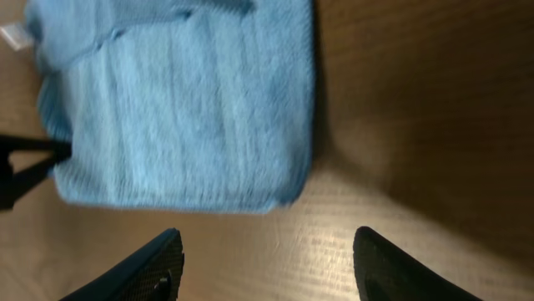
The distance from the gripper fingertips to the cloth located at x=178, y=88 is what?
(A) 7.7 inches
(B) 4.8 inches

B

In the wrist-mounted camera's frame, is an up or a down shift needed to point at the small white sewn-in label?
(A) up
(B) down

A

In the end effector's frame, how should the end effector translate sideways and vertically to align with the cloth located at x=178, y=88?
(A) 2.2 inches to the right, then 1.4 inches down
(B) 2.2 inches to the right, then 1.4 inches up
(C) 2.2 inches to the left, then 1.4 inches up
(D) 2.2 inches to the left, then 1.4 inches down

C

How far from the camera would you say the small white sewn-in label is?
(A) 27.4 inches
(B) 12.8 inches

B

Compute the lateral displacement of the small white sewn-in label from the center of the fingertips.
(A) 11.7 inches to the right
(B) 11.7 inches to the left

B

